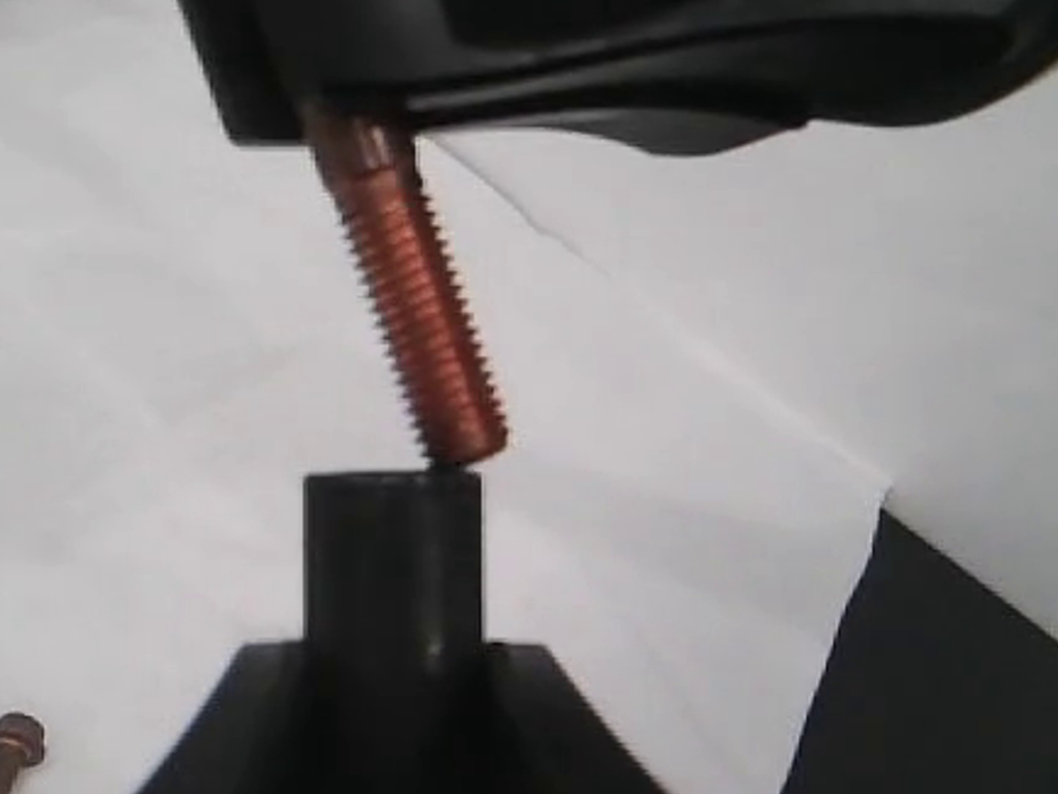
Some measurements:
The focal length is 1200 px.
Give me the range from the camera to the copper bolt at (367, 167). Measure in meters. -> ~0.109m
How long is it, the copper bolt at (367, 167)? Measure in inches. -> ~1.4in
